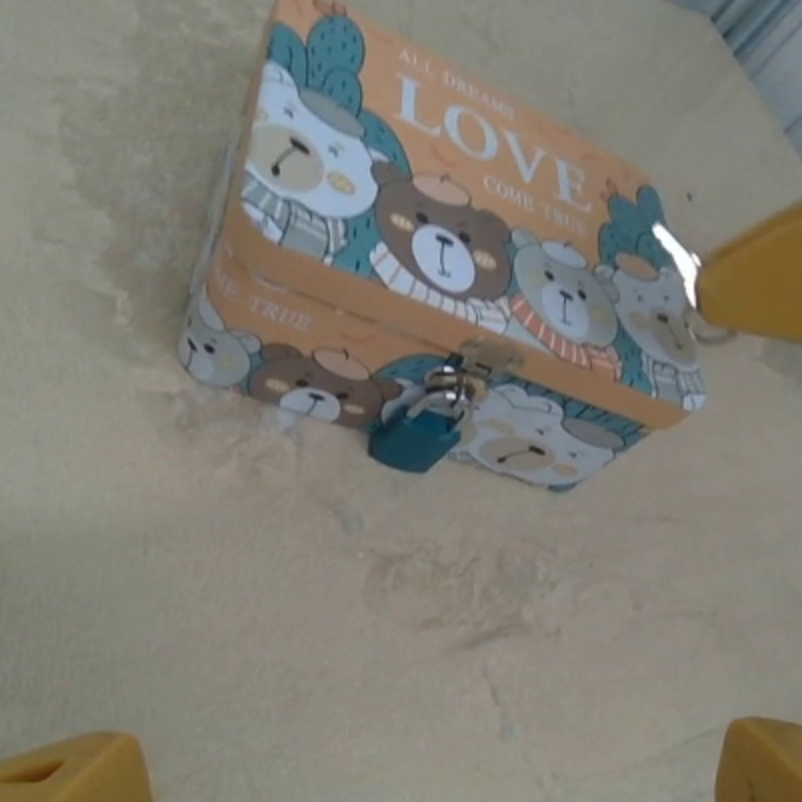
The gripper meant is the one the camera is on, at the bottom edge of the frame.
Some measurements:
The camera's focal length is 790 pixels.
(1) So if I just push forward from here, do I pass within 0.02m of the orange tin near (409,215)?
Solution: No.
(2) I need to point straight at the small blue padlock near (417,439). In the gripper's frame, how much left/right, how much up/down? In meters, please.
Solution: 0.006 to the left, 0.036 down
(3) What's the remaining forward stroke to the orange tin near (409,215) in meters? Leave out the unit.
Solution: 0.185
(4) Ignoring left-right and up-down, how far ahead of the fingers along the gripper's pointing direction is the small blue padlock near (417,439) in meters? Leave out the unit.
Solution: 0.183
